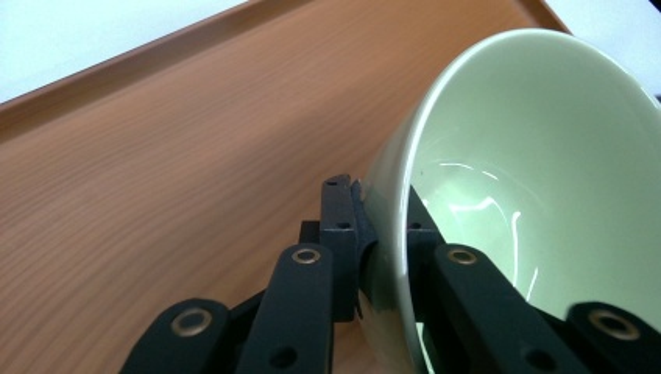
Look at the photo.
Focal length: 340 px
Measured from the camera, the point at (201,109) is 0.16m away.
In the comparison between the point at (226,225) and the point at (342,117), the closer to the camera is the point at (226,225).
The distance from the camera to the point at (194,315) comes out to 0.06m.
The point at (413,342) is at a depth of 0.07m.
The estimated depth of the point at (512,257) from the camera is 0.16m.
The z-distance from the camera to the point at (25,122) is 0.13m.
